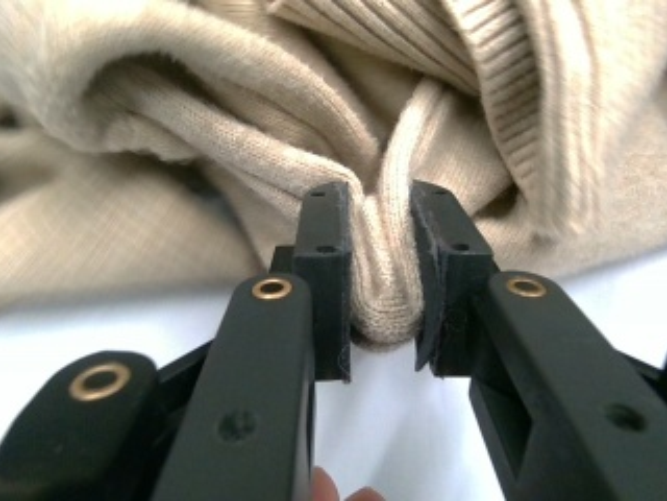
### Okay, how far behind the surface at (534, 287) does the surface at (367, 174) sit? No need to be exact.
0.05 m

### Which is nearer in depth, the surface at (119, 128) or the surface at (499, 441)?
The surface at (499, 441)

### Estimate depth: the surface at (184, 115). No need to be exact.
0.12 m

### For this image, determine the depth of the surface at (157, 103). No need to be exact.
0.12 m

